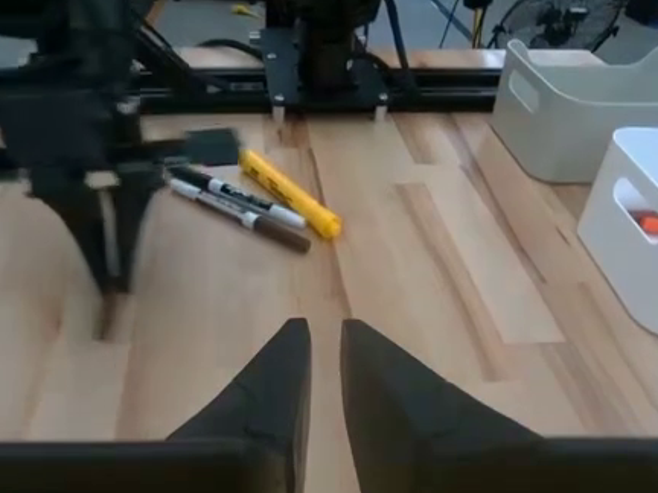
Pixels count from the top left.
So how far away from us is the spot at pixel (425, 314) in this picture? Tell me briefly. Approximately 332 mm.
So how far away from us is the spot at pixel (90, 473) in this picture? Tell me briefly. Approximately 33 mm.
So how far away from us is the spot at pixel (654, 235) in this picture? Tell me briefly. Approximately 394 mm.
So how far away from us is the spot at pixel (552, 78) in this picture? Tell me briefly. Approximately 532 mm.
